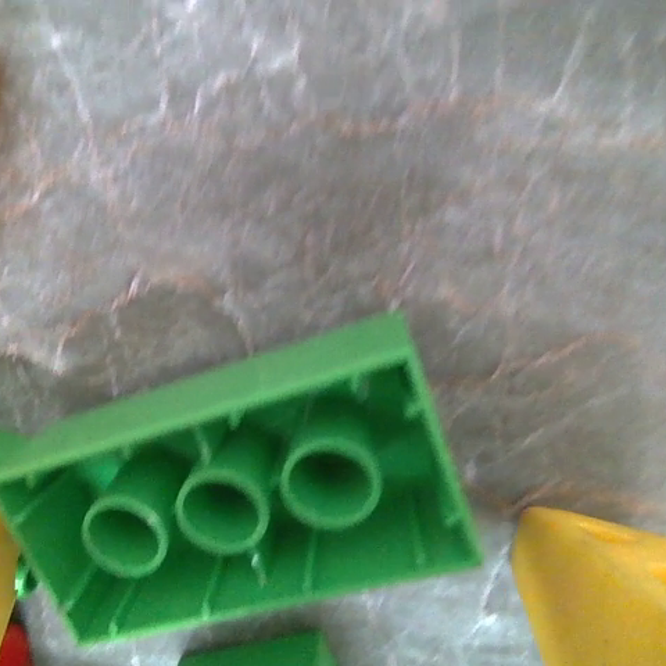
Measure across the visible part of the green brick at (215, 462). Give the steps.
True size: about 3.8 cm
Endpoints: (188, 377), (263, 609)
Size in pixels = sqrt((263 - 188)^2 + (609 - 377)^2) = 244 px
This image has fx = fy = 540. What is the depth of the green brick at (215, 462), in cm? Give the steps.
Distance from the camera = focal length * true size / size in pixels = 540 * 3.8 / 244 = 8.4 cm
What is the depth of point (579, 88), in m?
0.072
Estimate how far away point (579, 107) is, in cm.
7.3
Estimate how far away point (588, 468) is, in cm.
8.8
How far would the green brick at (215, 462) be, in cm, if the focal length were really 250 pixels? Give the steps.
Distance from the camera = focal length * true size / size in pixels = 250 * 3.8 / 244 = 3.9 cm
